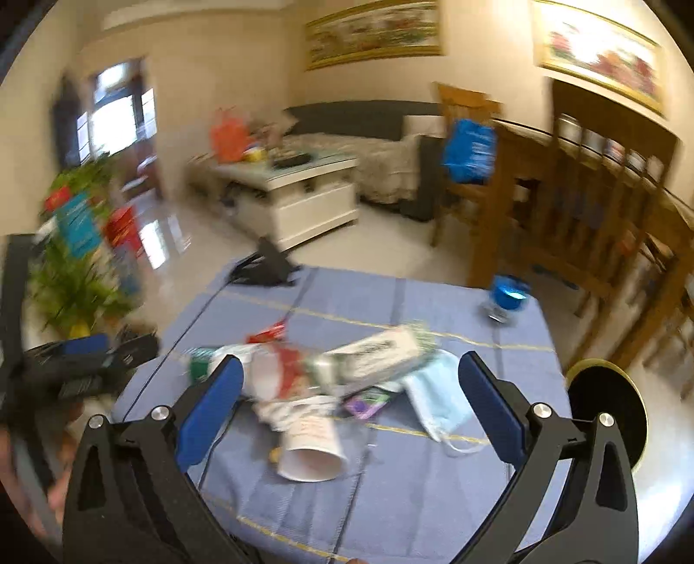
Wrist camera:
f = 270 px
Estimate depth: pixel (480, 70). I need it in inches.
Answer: 59.0
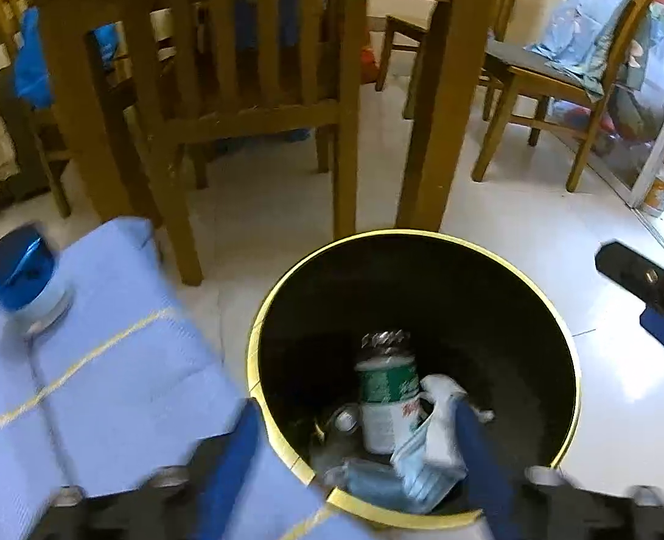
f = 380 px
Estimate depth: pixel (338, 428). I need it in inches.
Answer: 15.5
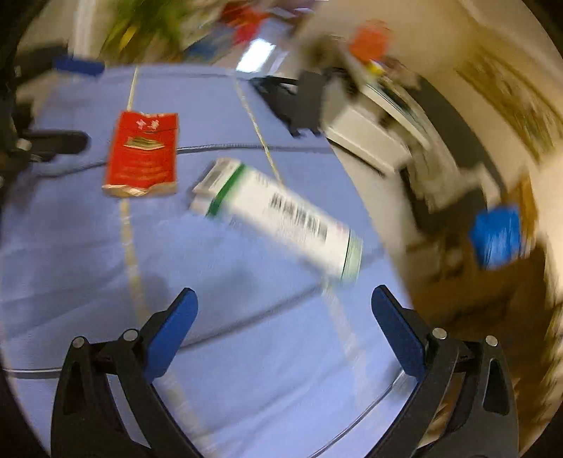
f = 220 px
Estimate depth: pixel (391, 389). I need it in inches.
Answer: 7.4
